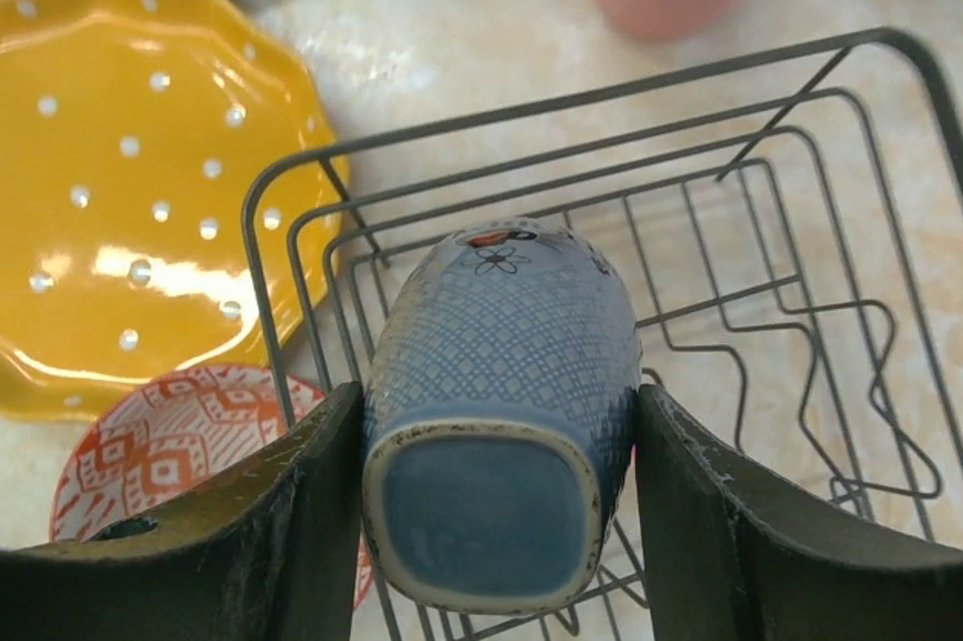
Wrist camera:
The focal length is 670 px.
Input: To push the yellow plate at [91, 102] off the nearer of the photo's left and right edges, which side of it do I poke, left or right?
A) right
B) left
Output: A
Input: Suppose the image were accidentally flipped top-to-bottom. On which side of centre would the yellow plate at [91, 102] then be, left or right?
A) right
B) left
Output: B
